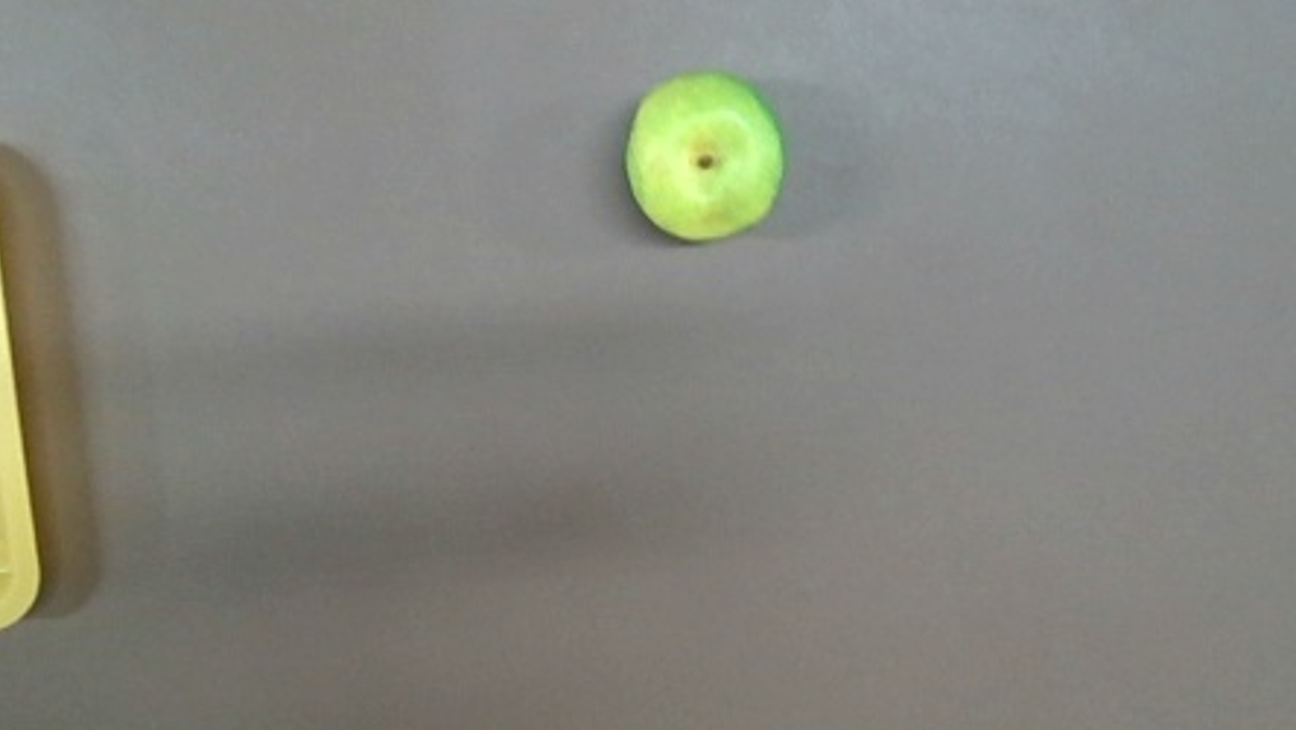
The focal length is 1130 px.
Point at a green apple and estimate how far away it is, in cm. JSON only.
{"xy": [704, 159], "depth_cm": 51.7}
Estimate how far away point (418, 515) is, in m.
0.622
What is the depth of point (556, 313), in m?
0.598
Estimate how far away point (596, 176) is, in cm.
58.3
